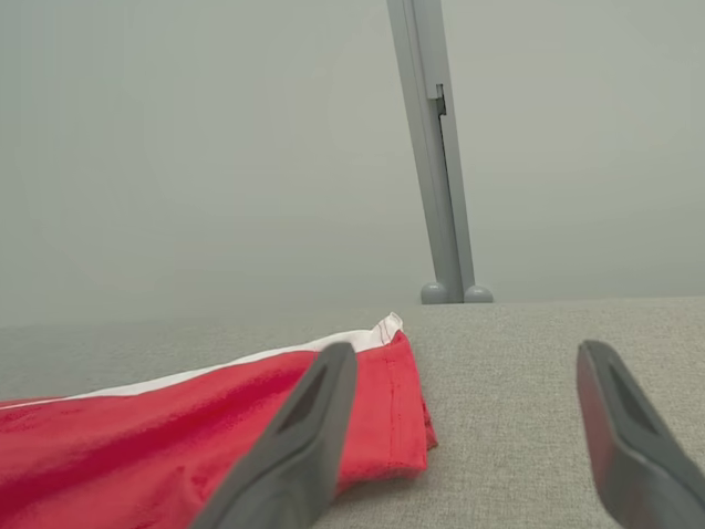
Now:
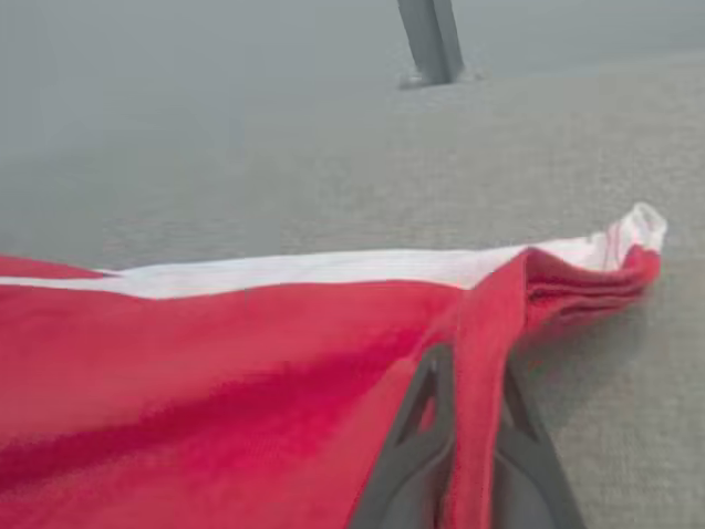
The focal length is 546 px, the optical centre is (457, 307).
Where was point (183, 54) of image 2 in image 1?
[250, 253]
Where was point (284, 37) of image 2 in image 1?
[336, 249]
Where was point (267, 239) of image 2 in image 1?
hidden
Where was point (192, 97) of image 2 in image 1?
[247, 285]
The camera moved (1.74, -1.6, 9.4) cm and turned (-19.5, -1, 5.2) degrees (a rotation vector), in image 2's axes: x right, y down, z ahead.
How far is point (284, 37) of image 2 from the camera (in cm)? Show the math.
Same point in image 1: (336, 249)
Lens distortion: small
Without the rotation = (336, 249) rotated by (19.5, 1, -5.2) degrees = (320, 59)
Shift in x = 320 - 284 = 36 px
Pixels from centre = 320 - 457 = -137 px
Depth = (focal length · move right - pixels from centre · move ahead) / shift = (546 · 1.74 - (-137) · 9.4) / 36 = (950.04 - (-1287.8)) / 36 = 2237.84 / 36 = 62.2 cm
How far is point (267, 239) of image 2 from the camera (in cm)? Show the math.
Same point in image 1: hidden, so can't triangulate
Estimated depth ≈ 23.1 cm
